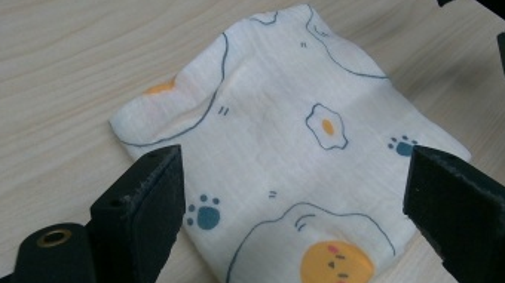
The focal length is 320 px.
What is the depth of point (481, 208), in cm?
7.2
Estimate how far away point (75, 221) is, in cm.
14.2
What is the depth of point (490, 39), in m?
0.288
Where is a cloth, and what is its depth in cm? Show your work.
Position in the image: (294, 126)
Edge pixels: (189, 64), (389, 264)
Span in pixels = √((389 − 189)² + (264 − 64)²) = 283 px
Real span ≈ 13.9 cm
Depth = focal length × real span / span in pixels = 320 × 13.9 / 283 = 15.7 cm
